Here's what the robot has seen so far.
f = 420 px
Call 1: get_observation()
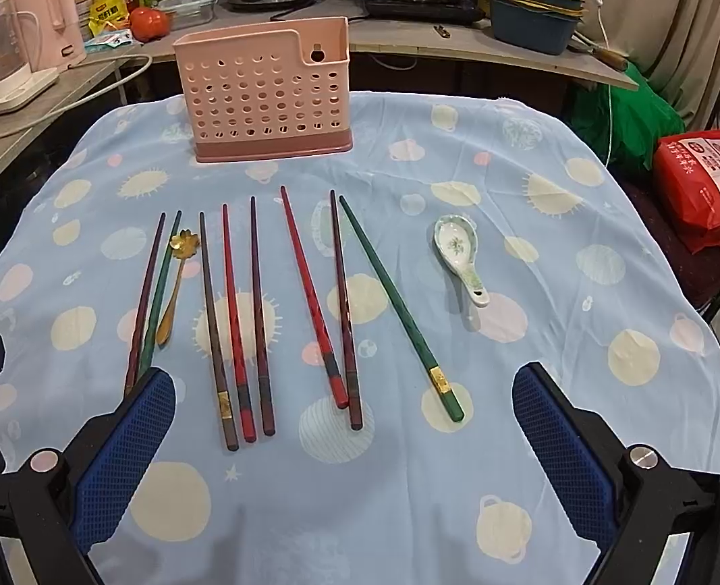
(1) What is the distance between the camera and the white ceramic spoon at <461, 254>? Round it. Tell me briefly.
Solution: Maybe 35 cm.
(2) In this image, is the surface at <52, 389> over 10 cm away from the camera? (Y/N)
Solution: Y
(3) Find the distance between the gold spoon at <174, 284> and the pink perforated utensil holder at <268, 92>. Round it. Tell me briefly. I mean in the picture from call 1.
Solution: 22 cm
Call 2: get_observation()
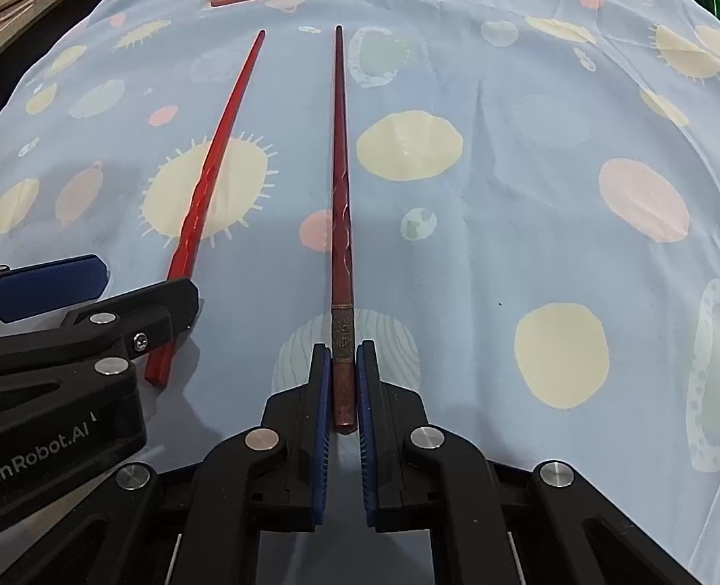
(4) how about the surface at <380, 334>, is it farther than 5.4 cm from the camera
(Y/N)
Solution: Y
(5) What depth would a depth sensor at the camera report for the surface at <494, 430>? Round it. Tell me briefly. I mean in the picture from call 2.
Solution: Maybe 11 cm.
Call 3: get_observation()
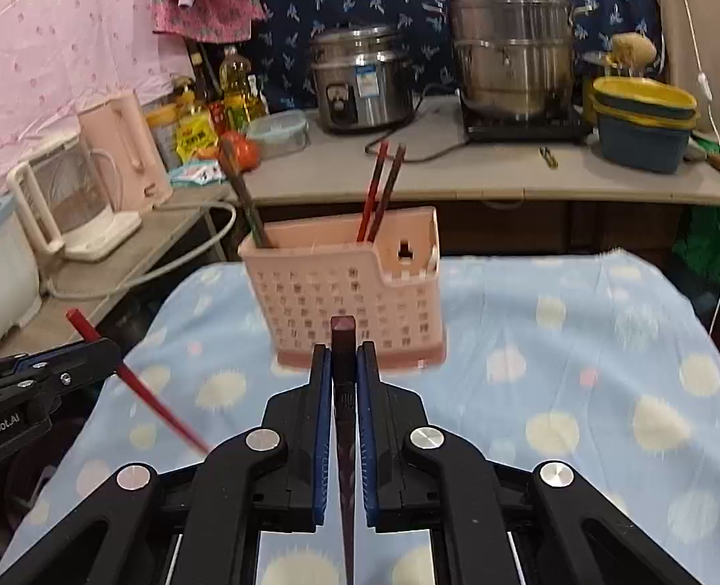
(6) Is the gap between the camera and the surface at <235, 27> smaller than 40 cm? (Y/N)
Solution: N
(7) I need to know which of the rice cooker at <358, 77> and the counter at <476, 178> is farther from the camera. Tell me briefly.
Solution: The rice cooker lies farther out.
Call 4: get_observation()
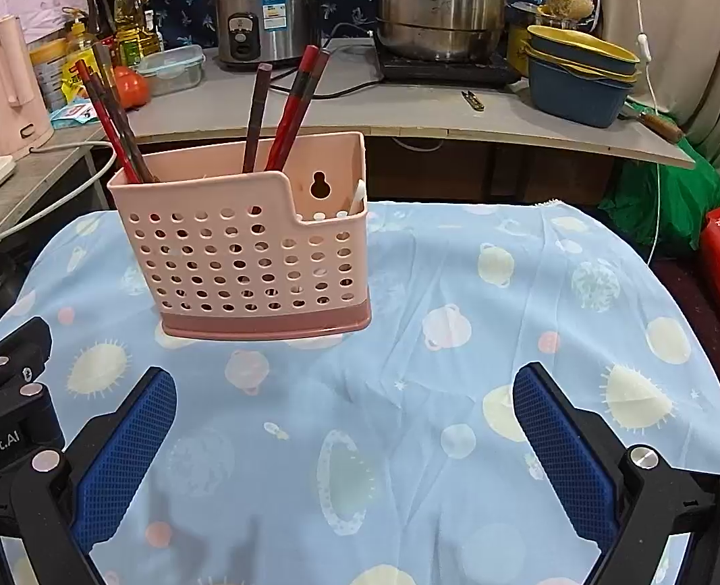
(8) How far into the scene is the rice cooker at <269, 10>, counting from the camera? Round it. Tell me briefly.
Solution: I'd estimate 70 cm.
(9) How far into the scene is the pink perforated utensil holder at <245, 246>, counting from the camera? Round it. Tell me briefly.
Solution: It's roughly 28 cm from the lens.
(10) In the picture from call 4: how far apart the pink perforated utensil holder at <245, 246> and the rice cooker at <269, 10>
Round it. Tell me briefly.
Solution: Close to 69 cm.
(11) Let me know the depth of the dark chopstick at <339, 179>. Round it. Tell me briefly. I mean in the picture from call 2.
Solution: The dark chopstick at <339, 179> sits about 17 cm away.
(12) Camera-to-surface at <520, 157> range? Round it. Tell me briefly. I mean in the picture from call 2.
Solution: That's 16 cm.
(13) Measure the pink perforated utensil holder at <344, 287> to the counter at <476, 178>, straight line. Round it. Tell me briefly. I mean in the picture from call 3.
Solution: I'd say 43 cm.
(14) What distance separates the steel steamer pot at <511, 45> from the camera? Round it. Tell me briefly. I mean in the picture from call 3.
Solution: Close to 67 cm.
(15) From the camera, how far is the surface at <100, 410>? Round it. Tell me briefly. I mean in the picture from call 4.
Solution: It's 28 cm away.
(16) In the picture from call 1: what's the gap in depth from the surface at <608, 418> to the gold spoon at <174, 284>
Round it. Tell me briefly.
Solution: It's 8 cm farther away.
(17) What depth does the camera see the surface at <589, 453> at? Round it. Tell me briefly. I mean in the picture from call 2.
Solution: Close to 11 cm.
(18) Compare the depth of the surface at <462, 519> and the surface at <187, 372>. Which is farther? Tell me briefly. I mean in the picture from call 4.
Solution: My answer is the surface at <187, 372>.
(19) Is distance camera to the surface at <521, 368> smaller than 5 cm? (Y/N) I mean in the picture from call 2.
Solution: N
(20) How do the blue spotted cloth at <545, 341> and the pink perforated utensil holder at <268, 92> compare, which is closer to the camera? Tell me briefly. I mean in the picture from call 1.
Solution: Should be the blue spotted cloth.
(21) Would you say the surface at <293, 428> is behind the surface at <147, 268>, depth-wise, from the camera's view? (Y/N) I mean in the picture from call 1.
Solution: N
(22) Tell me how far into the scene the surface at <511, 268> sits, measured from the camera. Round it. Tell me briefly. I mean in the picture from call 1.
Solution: Maybe 33 cm.
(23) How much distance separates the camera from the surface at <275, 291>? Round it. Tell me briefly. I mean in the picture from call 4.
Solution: Its depth is about 32 cm.
